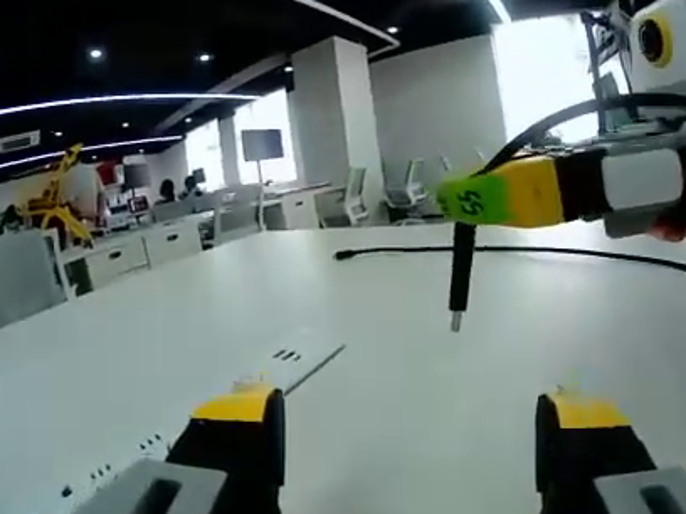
The depth at pixel (147, 303) is 47.0 cm.
The depth of pixel (190, 94) exceeds that of pixel (318, 27) by 113.8 cm.
As the crow flies, pixel (560, 93) to pixel (190, 94) is 530.5 cm.
Of pixel (560, 93) and pixel (123, 336), the more distant from the viewpoint is pixel (560, 93).
The range from the camera to pixel (609, 318) is 20.6 cm.
A straight line from pixel (283, 306) to pixel (318, 27) would be 434.5 cm long.
The estimated distance from pixel (147, 303) to pixel (609, 318) is 55.5 cm.
Along the camera's viewing axis, pixel (283, 306) is 38.5 cm out.
